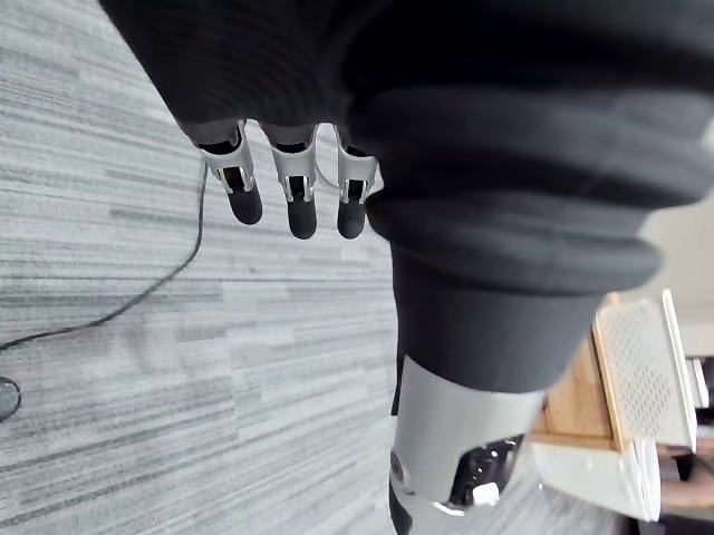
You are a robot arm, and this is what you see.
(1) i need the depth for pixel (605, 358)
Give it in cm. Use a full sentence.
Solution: By my estimate, pixel (605, 358) is 98.1 cm from the camera.
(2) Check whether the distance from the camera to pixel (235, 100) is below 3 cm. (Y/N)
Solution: N
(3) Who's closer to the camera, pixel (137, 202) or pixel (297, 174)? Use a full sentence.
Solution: Of pixel (137, 202) and pixel (297, 174), the camera is closer to pixel (297, 174).
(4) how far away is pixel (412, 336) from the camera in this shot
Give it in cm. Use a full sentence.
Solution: The depth of pixel (412, 336) is 7.4 cm.
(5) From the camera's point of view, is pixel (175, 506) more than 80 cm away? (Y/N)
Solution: N
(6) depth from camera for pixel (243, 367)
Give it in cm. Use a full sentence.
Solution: From the lens, pixel (243, 367) is about 70.2 cm away.
